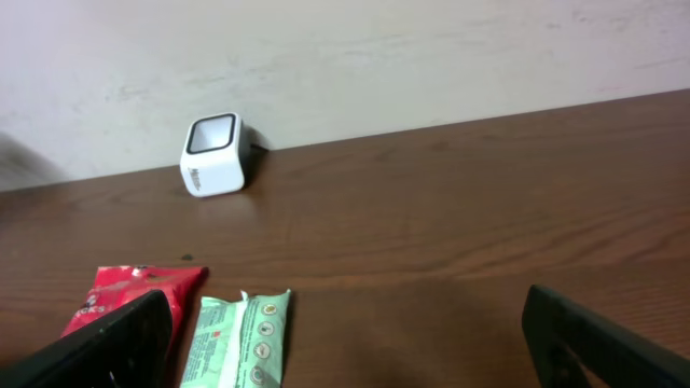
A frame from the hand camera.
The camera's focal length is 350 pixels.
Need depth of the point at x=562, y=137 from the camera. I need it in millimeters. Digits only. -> 485
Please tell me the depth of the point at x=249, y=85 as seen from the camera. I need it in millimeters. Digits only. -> 573
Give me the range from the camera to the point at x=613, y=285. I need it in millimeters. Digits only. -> 273
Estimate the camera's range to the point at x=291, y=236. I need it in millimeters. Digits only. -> 404
